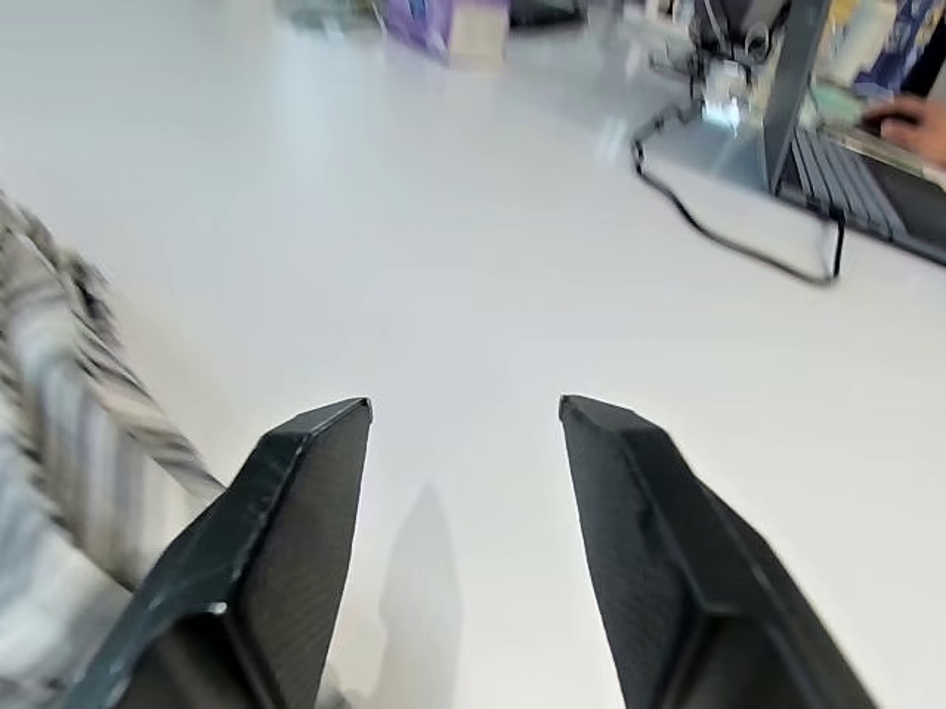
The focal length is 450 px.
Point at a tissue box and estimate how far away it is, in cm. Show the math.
Location: (464, 33)
Endpoints: (392, 33), (506, 33)
Apparent span = 506 - 392 = 114 px
Real span ≈ 14.4 cm
Depth = focal length × real span / apparent span = 450 × 14.4 / 114 = 56.8 cm
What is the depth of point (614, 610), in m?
0.072
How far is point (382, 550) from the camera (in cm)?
15.3
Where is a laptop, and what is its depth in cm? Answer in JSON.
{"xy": [816, 173], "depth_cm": 44.6}
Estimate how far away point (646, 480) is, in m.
0.064
